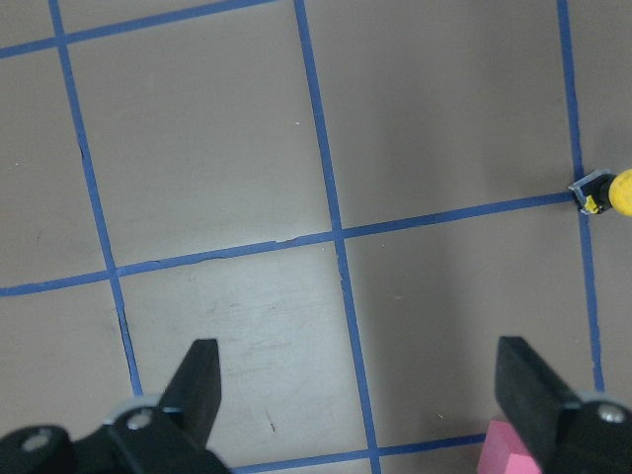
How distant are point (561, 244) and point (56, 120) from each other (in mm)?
517

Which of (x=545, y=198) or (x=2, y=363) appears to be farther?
(x=2, y=363)

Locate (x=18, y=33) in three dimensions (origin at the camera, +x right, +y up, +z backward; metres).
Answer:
(-0.302, 0.200, -0.452)

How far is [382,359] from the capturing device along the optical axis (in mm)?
477

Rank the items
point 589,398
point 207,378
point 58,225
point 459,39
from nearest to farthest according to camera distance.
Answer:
point 589,398 < point 207,378 < point 459,39 < point 58,225

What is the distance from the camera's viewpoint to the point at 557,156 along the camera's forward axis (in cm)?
44.4

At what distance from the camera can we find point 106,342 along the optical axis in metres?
0.489

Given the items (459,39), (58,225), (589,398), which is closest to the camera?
(589,398)

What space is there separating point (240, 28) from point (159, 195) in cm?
18.2

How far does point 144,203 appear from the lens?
0.468 metres

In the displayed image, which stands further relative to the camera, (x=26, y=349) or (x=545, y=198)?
(x=26, y=349)

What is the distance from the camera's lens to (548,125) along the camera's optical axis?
441 mm

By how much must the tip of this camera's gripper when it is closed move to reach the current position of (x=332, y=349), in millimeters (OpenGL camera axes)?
(-3, -79, -319)

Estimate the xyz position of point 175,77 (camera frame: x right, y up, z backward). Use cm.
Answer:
(-14.5, 15.5, -45.1)

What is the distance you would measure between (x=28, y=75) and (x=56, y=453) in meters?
0.483

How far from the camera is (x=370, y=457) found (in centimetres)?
49.1

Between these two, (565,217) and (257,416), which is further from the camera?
(257,416)

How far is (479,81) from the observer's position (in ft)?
1.440

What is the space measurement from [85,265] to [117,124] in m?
0.148

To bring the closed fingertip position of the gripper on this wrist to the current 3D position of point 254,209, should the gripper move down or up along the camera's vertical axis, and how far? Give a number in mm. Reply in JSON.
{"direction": "up", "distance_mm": 64}

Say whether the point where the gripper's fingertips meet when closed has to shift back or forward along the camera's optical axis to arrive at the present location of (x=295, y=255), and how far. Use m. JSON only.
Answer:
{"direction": "forward", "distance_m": 0.309}

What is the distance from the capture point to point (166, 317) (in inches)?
18.99

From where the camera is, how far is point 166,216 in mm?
469

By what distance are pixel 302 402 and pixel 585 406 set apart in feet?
1.363

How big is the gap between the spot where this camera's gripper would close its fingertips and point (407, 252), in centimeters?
31.2

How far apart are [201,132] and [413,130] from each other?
0.680ft

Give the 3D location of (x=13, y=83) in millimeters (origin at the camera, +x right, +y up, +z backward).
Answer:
(-310, 152, -459)
